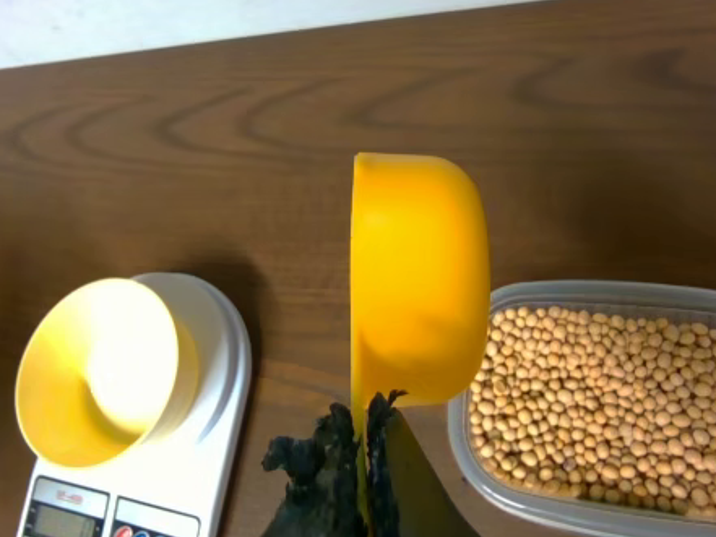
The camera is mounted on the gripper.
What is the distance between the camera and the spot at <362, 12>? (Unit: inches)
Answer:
18.8 in
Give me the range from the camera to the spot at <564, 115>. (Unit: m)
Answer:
0.398 m
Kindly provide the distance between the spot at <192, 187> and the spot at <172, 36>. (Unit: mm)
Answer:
184 mm
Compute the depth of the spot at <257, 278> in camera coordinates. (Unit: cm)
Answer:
41.3 cm
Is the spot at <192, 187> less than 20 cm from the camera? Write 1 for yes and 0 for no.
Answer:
0
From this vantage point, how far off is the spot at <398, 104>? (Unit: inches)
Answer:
17.3 in
